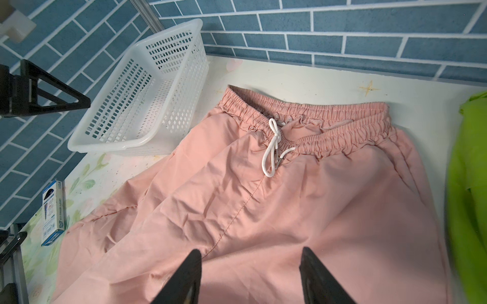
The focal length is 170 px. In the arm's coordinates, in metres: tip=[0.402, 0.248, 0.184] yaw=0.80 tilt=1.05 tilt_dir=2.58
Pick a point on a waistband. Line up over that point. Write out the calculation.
Waistband: at (244, 103)
Where the gripper would land: (286, 263)
Gap right in the image ≈ -0.044 m
Gap up in the image ≈ 0.250 m
Image right, in the arm's axes = (cos(yaw), sin(yaw)) = (cos(0.80), sin(0.80)) = (0.697, 0.717)
Image up, in the arm's axes = (-sin(yaw), cos(yaw)) = (-0.717, 0.697)
Move = gap right × image right + gap up × image up = -0.044 × (0.697, 0.717) + 0.250 × (-0.717, 0.697) = (-0.210, 0.143) m
Goal = tip + move = (0.402, 0.248) + (-0.210, 0.143) = (0.192, 0.391) m
Distance to move = √((-0.210)² + 0.143²) = 0.254 m
Already lined up (within 0.02 m)? 0.254 ≥ 0.02, so no
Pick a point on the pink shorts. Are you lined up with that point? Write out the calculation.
Pink shorts: at (344, 201)
Where the gripper would land: (286, 263)
Gap right in the image ≈ 0.088 m
Gap up in the image ≈ 0.070 m
Image right, in the arm's axes = (cos(yaw), sin(yaw)) = (cos(0.80), sin(0.80)) = (0.697, 0.717)
Image up, in the arm's axes = (-sin(yaw), cos(yaw)) = (-0.717, 0.697)
Move = gap right × image right + gap up × image up = 0.088 × (0.697, 0.717) + 0.070 × (-0.717, 0.697) = (0.011, 0.112) m
Goal = tip + move = (0.402, 0.248) + (0.011, 0.112) = (0.413, 0.360) m
Distance to move = √(0.011² + 0.112²) = 0.113 m
Lined up (within 0.02 m)? 0.113 ≥ 0.02, so no
